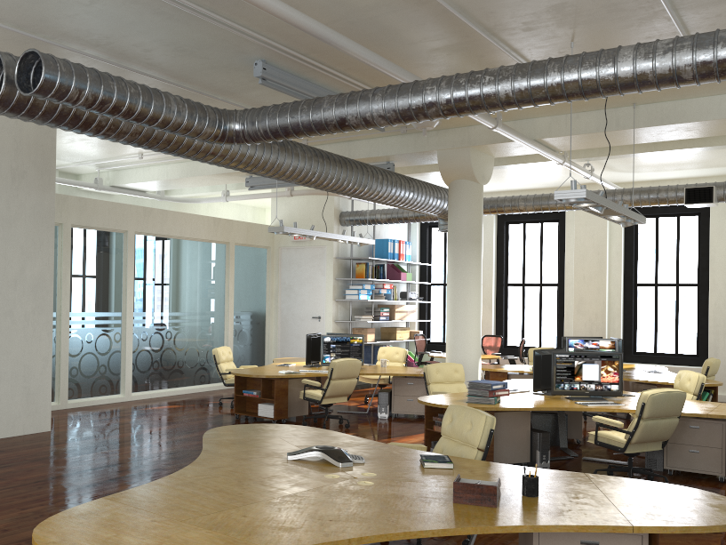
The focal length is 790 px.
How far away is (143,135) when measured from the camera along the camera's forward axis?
7.41 meters

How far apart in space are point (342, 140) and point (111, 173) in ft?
18.1

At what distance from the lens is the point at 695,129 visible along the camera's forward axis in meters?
11.1

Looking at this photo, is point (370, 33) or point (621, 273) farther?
point (621, 273)

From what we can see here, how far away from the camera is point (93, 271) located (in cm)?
1292

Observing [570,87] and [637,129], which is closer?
[570,87]

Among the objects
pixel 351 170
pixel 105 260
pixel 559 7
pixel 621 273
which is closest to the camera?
pixel 559 7

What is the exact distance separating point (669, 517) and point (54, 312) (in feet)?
33.5

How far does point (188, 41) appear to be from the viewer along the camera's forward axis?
7.87m

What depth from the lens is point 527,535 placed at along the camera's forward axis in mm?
4681

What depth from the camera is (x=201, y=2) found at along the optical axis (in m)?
6.86

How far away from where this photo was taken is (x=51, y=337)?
33.4ft

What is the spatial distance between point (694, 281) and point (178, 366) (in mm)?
15984

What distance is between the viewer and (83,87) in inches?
238

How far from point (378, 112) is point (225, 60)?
245cm

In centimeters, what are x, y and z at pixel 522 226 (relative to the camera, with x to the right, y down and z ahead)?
(476, -140, 2522)

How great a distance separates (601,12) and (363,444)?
442 cm

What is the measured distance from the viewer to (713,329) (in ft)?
55.4

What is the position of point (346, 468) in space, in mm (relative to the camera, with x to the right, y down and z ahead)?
(-113, 1274, 5153)

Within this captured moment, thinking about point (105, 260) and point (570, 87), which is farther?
point (105, 260)

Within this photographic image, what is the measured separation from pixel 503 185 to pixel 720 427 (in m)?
9.72

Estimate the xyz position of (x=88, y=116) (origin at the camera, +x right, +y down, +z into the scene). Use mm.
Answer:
(-2427, -1389, 6756)

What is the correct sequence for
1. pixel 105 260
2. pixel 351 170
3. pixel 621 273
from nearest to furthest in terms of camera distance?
1. pixel 351 170
2. pixel 105 260
3. pixel 621 273
